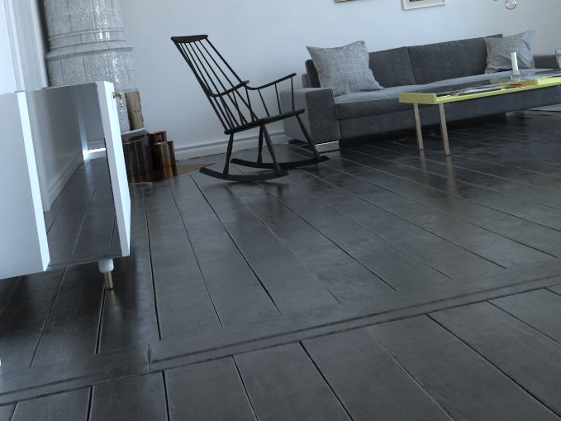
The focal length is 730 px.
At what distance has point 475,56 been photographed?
6447 millimetres

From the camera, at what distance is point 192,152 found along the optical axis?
256 inches

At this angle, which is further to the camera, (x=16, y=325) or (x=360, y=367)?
(x=16, y=325)

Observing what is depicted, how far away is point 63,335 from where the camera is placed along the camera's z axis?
2236mm

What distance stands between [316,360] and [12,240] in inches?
48.5

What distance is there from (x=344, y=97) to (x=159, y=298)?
354 centimetres

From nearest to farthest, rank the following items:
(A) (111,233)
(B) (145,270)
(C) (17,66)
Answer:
1. (A) (111,233)
2. (B) (145,270)
3. (C) (17,66)

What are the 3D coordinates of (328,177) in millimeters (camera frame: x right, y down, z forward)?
(287, -199, 4392)

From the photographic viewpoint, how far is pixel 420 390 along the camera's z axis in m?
1.57

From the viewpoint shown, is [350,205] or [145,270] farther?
[350,205]

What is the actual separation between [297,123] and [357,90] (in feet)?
1.92

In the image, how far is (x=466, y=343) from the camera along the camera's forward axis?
1.77 metres

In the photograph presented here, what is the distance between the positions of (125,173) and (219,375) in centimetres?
189

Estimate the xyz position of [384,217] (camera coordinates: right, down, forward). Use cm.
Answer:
(44, 3, 313)

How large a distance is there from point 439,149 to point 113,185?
9.44 ft

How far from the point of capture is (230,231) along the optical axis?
331cm

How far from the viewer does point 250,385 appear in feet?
5.61

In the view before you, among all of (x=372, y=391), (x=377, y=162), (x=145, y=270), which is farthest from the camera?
(x=377, y=162)

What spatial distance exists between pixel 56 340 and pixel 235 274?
0.66 m

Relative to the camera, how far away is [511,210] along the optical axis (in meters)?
2.95

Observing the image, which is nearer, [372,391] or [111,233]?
[372,391]

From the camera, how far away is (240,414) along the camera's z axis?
5.19 feet

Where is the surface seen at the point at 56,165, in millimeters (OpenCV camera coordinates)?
(-762, -154, 2479)
